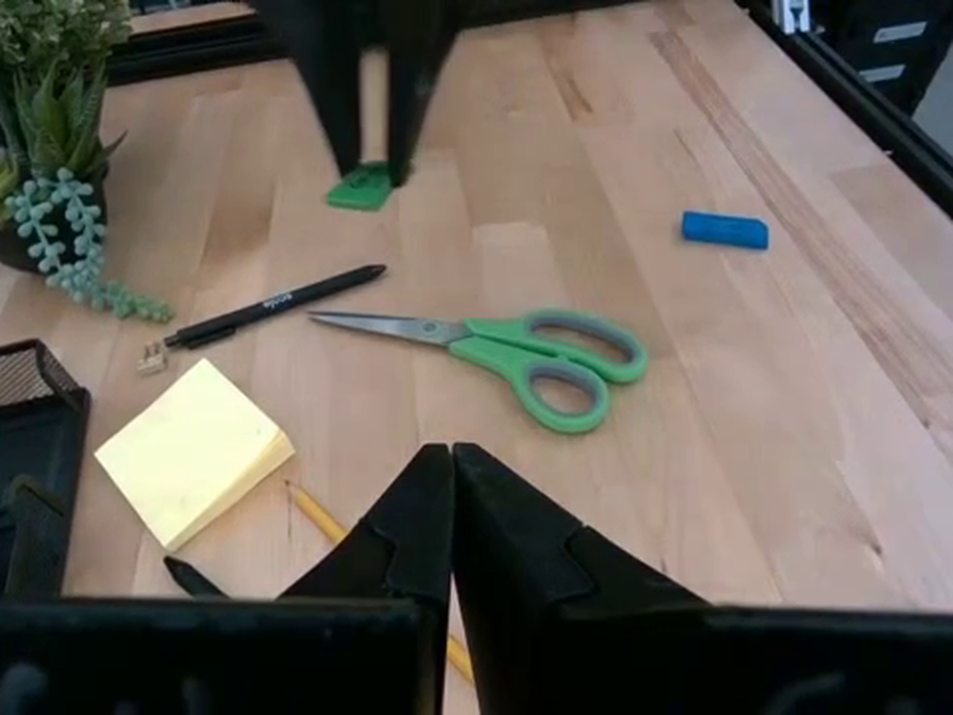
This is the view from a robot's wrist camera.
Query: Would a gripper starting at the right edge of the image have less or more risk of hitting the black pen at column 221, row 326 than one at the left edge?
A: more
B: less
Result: B
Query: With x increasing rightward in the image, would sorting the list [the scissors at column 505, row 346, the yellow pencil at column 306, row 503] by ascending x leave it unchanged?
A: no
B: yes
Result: A
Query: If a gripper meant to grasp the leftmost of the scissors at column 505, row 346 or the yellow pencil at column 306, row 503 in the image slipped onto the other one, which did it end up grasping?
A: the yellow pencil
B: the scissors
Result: B
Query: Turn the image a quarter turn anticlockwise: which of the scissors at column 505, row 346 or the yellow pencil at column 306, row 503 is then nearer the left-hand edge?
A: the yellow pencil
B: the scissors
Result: B
